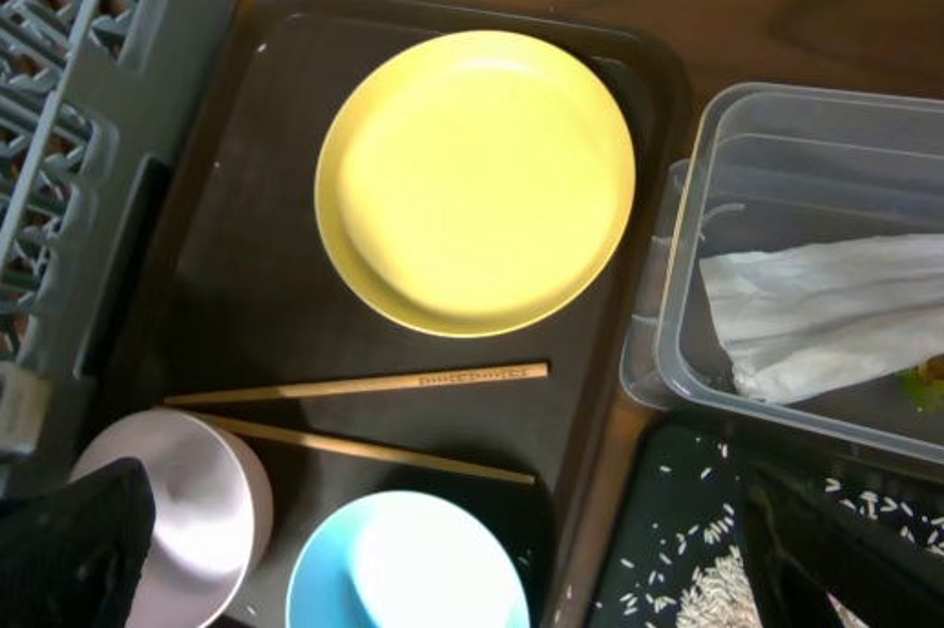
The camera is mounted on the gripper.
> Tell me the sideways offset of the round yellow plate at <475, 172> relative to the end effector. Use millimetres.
22 millimetres right
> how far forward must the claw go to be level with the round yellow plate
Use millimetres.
288 millimetres
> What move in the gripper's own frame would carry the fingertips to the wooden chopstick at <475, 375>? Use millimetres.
21 millimetres right, 110 millimetres down, 217 millimetres forward
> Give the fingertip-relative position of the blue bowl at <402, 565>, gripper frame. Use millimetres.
19 millimetres left, 193 millimetres down, 158 millimetres forward
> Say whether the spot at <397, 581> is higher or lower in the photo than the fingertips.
Lower
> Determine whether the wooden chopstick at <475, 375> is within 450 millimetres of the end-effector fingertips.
Yep
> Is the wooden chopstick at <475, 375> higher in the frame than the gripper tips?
Yep
